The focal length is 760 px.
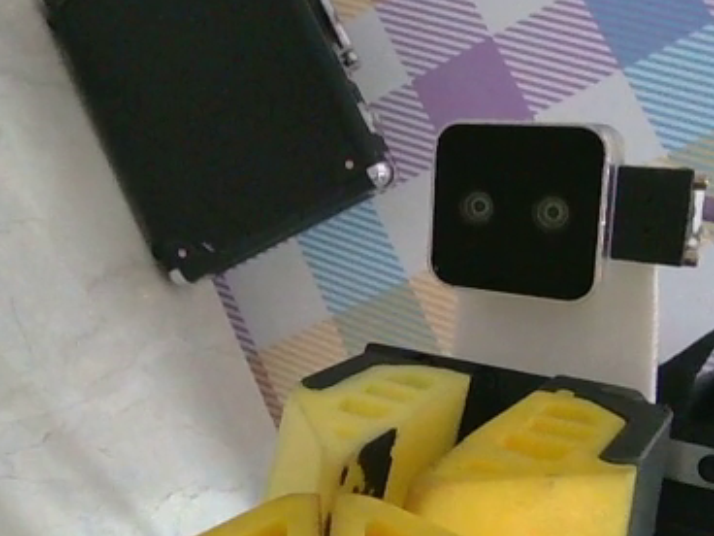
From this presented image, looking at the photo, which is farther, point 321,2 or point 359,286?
point 359,286

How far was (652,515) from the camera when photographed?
136 millimetres

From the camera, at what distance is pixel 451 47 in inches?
29.45

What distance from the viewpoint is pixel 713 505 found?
167 mm

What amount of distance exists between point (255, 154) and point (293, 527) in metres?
0.55

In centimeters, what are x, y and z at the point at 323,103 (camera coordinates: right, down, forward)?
(-2.7, -12.8, 59.1)

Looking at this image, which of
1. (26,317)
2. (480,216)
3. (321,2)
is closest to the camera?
(480,216)

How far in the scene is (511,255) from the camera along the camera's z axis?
0.612 feet

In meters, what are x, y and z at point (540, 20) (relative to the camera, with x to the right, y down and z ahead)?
(0.174, -0.236, 0.728)

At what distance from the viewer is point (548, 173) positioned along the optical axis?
18.1cm

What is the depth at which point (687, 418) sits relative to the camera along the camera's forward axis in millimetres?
235

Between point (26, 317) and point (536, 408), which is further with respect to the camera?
point (26, 317)

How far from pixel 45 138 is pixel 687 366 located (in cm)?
48.9

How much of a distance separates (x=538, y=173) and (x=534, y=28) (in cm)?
59.9

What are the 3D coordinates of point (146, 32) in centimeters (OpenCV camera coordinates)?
(-17.6, -19.7, 62.2)

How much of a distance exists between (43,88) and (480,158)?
51.3 centimetres

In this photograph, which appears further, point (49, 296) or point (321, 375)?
point (49, 296)

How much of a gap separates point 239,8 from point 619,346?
0.50 metres

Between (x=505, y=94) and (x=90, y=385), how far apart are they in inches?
18.49

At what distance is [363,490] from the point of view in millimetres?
116

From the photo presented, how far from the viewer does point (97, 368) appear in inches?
19.85

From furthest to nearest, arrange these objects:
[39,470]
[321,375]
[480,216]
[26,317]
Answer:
[26,317]
[39,470]
[480,216]
[321,375]

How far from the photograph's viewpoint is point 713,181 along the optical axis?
693 millimetres
